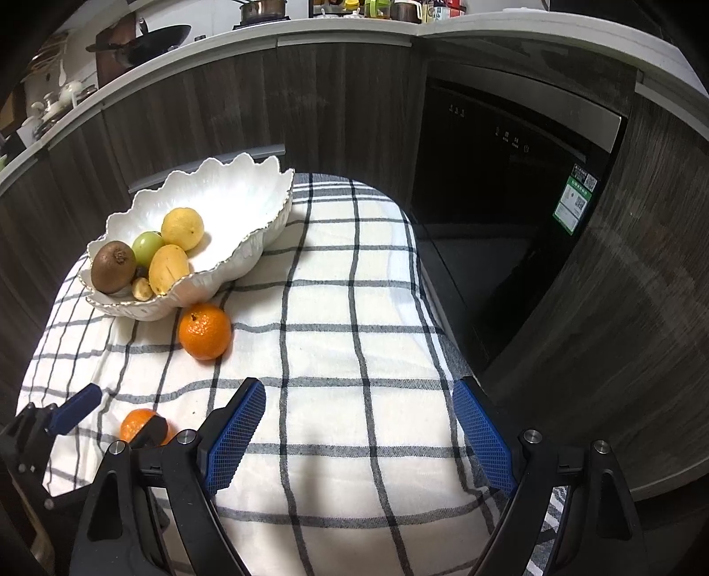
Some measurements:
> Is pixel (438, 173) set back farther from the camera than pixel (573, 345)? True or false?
True
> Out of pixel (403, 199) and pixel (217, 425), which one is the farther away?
Pixel (403, 199)
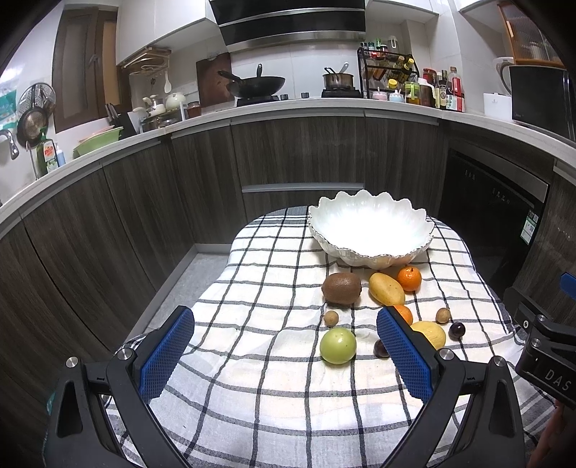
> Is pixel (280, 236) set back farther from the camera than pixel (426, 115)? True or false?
False
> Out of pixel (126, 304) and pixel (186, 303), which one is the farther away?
Pixel (186, 303)
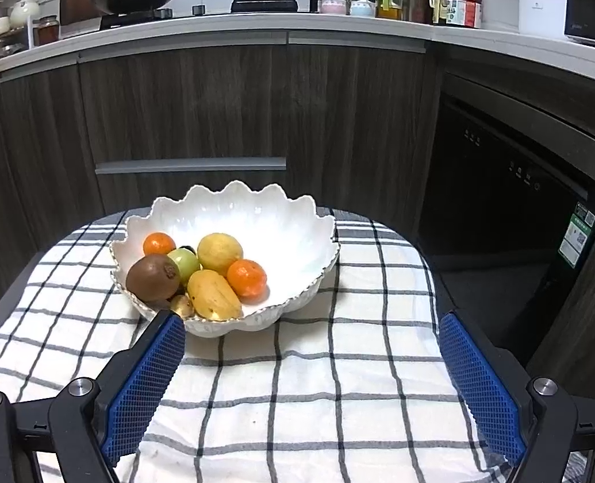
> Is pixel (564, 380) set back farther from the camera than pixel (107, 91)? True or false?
False
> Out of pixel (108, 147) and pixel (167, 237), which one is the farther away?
Pixel (108, 147)
